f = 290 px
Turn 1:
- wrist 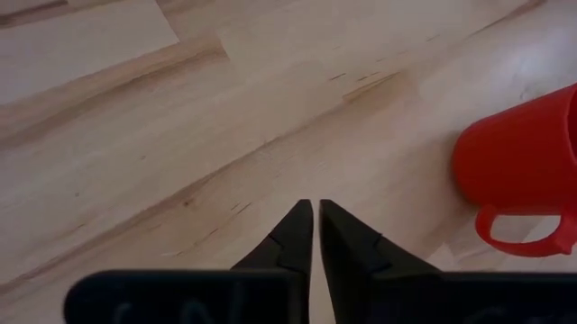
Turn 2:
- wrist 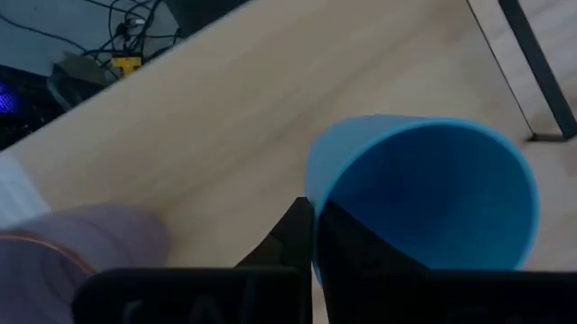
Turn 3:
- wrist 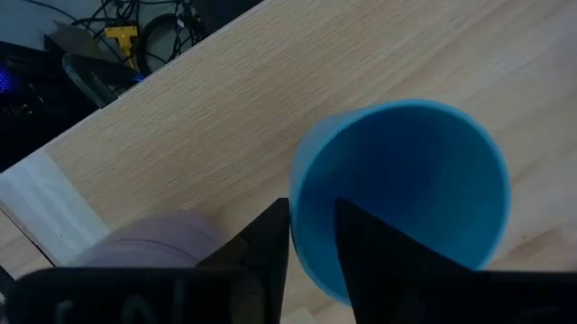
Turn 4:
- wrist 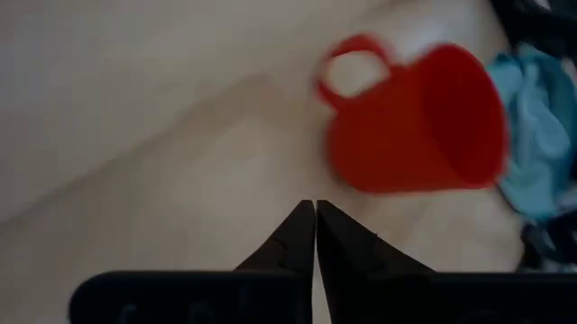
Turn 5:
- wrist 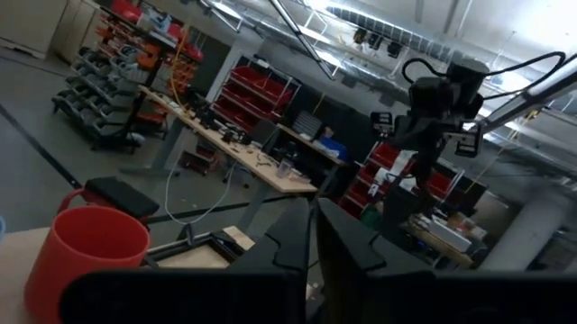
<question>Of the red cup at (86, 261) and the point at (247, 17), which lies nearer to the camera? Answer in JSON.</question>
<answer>{"value": "red cup at (86, 261)"}</answer>
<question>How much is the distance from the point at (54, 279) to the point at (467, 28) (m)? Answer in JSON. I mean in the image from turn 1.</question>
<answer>{"value_m": 0.393}</answer>
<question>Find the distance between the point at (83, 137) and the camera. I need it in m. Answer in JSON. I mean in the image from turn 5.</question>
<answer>{"value_m": 2.826}</answer>
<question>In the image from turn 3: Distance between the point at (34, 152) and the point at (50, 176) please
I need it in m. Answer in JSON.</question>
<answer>{"value_m": 0.018}</answer>
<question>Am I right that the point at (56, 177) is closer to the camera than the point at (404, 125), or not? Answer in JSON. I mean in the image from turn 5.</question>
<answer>{"value": false}</answer>
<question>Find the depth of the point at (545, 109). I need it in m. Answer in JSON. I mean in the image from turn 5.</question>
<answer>{"value_m": 3.187}</answer>
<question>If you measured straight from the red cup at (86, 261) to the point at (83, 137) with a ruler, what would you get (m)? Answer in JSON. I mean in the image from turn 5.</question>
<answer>{"value_m": 3.194}</answer>
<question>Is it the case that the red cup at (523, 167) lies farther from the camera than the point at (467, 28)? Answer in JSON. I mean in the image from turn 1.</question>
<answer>{"value": false}</answer>
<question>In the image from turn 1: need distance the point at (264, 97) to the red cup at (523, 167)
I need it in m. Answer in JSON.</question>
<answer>{"value_m": 0.180}</answer>
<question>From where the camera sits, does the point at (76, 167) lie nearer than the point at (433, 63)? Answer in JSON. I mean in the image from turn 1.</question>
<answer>{"value": true}</answer>
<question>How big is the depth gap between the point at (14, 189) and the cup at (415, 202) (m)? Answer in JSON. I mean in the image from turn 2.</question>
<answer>{"value_m": 0.077}</answer>
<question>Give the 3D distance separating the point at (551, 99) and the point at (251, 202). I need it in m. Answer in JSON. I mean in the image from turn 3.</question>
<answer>{"value_m": 0.213}</answer>
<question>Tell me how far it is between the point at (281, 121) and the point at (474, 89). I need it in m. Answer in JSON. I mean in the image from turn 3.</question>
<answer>{"value_m": 0.130}</answer>
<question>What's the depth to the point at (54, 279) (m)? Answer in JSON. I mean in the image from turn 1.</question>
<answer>{"value_m": 0.160}</answer>
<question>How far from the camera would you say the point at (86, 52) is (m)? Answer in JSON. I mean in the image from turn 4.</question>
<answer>{"value_m": 0.159}</answer>
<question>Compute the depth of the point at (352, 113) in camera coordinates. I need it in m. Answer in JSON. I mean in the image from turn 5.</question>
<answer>{"value_m": 4.241}</answer>
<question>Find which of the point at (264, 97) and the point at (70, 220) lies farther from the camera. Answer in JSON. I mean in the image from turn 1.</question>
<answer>{"value": "point at (264, 97)"}</answer>
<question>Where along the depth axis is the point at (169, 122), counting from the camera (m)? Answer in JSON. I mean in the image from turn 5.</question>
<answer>{"value_m": 3.910}</answer>
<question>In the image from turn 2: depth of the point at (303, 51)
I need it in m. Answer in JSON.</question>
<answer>{"value_m": 0.215}</answer>
